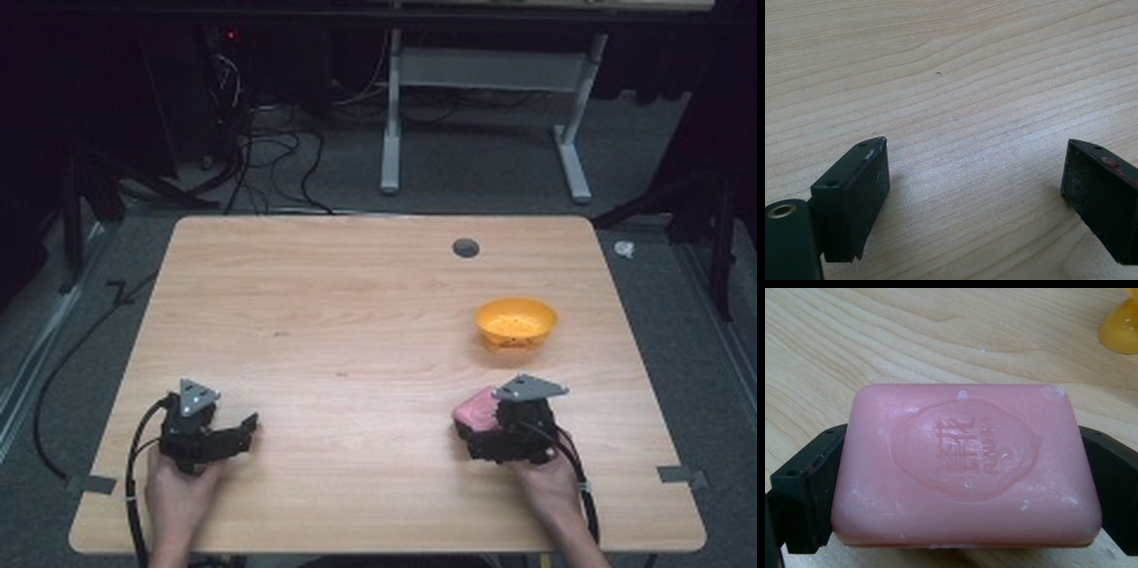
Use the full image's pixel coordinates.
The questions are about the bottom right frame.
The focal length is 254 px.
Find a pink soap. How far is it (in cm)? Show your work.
Pixel: (966, 465)
Endpoints: (841, 466), (1088, 466)
Apparent span = 1088 − 841 = 247 px
Actual span ≈ 7.1 cm
Distance = focal length × actual span / apparent span = 254 × 7.1 / 247 = 7.3 cm
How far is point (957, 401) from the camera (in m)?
0.08
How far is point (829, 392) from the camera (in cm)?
13.9
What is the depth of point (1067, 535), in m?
0.06
